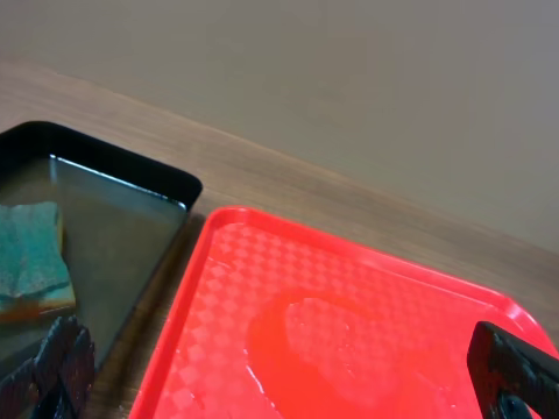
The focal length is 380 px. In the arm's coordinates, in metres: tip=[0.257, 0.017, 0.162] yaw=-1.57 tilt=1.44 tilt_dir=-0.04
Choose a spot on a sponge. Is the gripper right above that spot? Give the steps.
Sponge: pixel (19, 258)
Going straight down, the gripper lands: below the image
Error right in the image ≈ -0.139 m
Error up in the image ≈ 0.133 m
Image right, in the arm's axes = (cos(yaw), sin(yaw)) = (cos(-1.57), sin(-1.57)) = (0.001, -1.000)
Image up, in the arm's axes = (-sin(yaw), cos(yaw)) = (1.000, 0.001)
Move = error right * image right + error up * image up = -0.139 * (0.001, -1.000) + 0.133 * (1.000, 0.001) = (0.133, 0.139) m
Goal = tip + move = (0.257, 0.017) + (0.133, 0.139) = (0.390, 0.156) m
Distance to move = sqrt(0.133^2 + 0.139^2) = 0.192 m
Lined up (within 0.02 m)? 0.192 >= 0.02, so no
